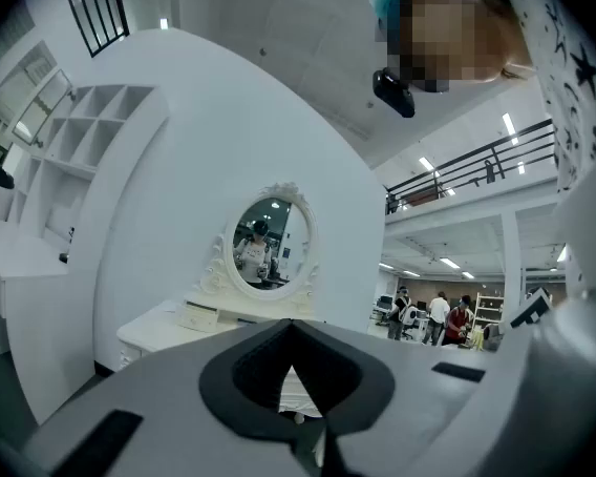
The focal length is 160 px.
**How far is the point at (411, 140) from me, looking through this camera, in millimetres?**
3775mm

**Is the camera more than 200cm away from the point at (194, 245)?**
No

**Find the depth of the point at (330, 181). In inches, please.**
44.5in

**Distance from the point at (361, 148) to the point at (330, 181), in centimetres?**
450.5cm

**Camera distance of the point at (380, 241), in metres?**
1.282m

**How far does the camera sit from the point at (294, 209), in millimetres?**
1006mm

